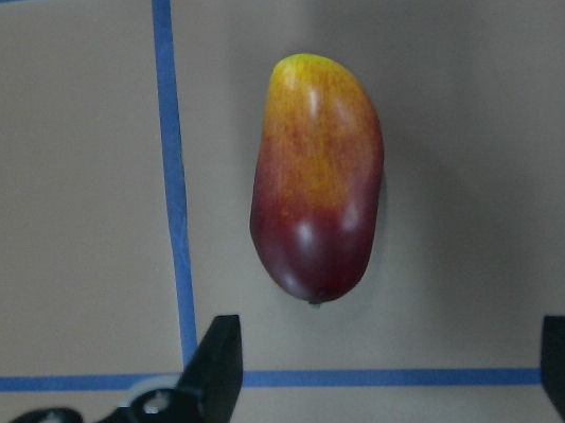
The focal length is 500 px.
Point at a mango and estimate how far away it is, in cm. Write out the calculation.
Location: (317, 194)
Endpoints: (301, 299), (334, 61)
Size in pixels = √((334 - 301)² + (299 - 61)²) = 240 px
Physical size ≈ 12.5 cm
Depth = focal length · physical size / size in pixels = 500 · 12.5 / 240 = 26.0 cm
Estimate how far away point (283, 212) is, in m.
0.245
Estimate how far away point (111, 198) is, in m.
0.297
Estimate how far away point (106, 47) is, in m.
0.285
